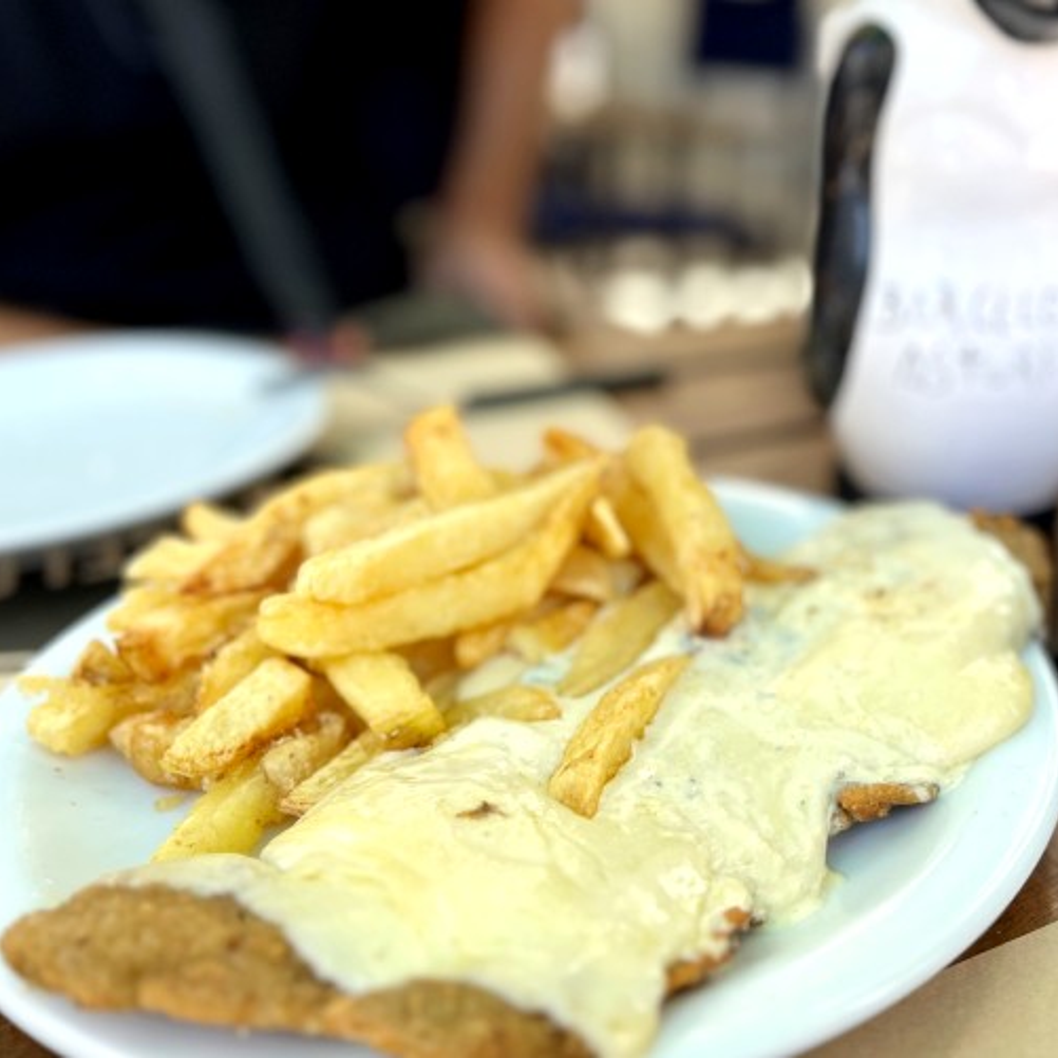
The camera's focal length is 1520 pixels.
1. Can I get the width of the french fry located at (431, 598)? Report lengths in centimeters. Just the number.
1.3
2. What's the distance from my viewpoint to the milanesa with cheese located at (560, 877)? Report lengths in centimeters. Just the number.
29.1
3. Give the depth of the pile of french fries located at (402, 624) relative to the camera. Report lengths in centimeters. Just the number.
36.0
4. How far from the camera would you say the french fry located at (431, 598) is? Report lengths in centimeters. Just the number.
36.5
